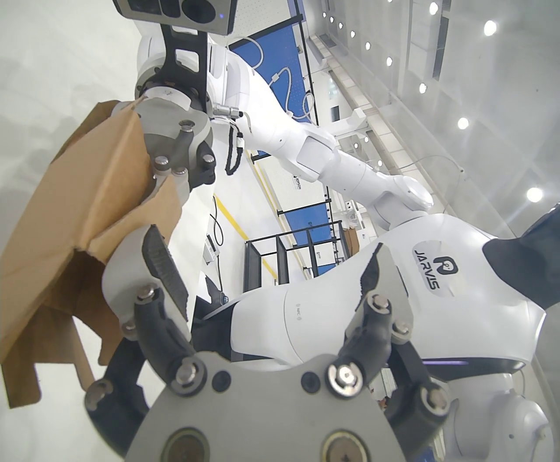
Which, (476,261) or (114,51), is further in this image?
(114,51)

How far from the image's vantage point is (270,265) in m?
3.053

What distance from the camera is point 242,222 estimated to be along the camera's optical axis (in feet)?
7.976

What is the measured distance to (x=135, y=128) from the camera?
10.2 centimetres

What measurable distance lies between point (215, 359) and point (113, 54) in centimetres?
52.7

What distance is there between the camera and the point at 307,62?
241.0 centimetres

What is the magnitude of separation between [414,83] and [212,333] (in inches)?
218.51

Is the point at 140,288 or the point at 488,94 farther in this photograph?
the point at 488,94

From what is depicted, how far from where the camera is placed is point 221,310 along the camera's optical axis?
0.759m

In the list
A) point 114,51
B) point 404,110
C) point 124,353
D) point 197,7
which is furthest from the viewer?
point 404,110

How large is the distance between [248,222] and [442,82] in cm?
412.8

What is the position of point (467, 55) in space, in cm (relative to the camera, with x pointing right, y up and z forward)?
(297.6, 266.0, 273.4)

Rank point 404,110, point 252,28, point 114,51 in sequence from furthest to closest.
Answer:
1. point 404,110
2. point 252,28
3. point 114,51

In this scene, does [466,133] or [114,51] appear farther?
[466,133]

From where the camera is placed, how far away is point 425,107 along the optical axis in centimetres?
384.9

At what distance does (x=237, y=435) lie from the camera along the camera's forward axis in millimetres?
46

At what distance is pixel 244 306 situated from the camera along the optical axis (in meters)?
0.620

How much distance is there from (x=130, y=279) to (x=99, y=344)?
24.8 centimetres

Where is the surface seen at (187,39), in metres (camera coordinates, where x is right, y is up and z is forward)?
(-0.061, 0.150, 0.151)

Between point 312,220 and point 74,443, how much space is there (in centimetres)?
404.6

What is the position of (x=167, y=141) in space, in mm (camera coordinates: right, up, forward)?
(-68, 63, 140)

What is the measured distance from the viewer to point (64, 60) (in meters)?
0.253

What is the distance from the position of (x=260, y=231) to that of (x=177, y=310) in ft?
9.484
